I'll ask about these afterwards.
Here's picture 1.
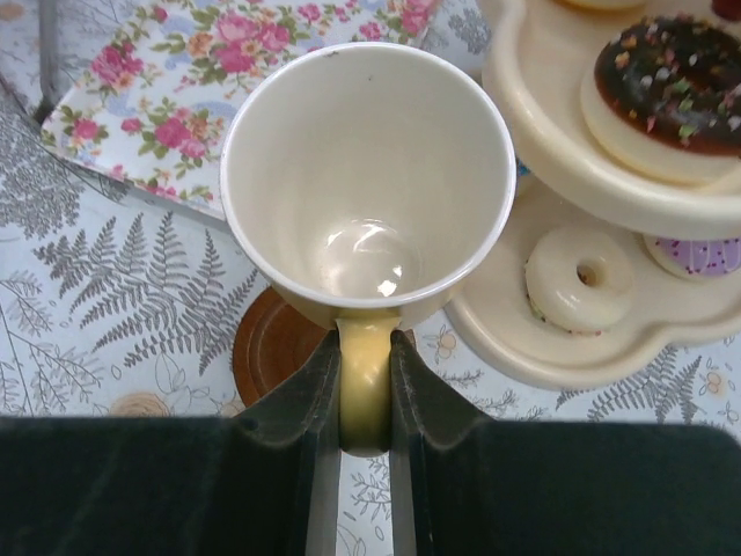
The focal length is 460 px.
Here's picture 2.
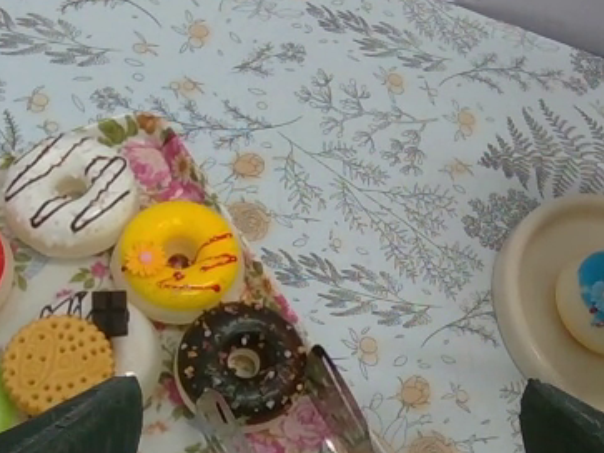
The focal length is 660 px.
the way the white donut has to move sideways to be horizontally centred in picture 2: right.
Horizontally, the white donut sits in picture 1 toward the right.
